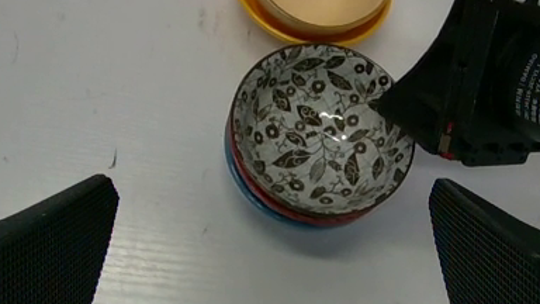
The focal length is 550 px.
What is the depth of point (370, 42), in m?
0.462
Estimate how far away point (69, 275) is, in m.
0.120
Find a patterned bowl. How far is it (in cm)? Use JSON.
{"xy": [317, 148], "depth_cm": 38.5}
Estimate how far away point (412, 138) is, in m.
0.335
